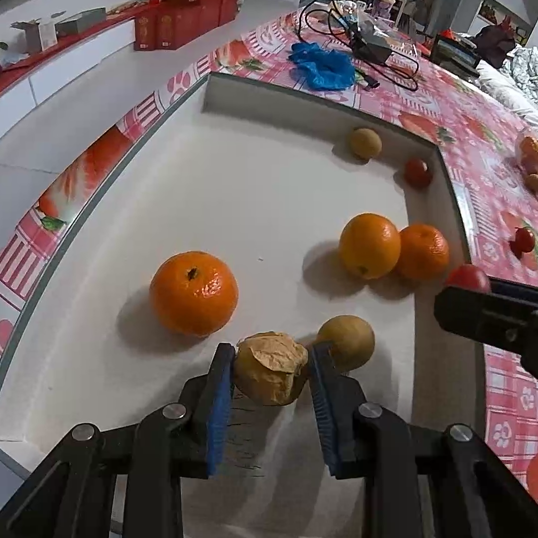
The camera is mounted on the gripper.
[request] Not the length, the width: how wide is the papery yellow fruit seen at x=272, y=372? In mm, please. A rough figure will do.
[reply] The papery yellow fruit seen at x=272, y=372: about 25 mm.
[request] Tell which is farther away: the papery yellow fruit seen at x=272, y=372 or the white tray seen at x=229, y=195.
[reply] Farther: the white tray
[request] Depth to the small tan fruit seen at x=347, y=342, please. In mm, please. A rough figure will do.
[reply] Maybe 126 mm.
